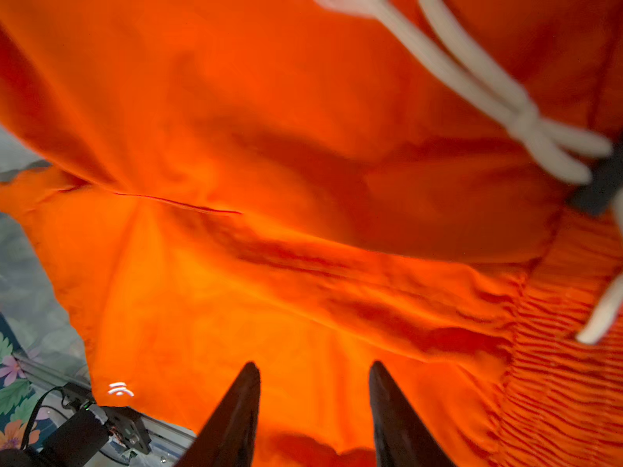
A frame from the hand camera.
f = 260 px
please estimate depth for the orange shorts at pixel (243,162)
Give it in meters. 0.130 m
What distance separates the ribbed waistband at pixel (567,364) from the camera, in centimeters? 11.2 cm
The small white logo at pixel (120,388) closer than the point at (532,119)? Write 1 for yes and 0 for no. 0
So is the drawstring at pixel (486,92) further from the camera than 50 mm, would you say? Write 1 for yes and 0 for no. 1
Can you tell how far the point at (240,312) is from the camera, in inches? 7.6 in
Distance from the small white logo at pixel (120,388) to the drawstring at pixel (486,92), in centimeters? 43.3 cm
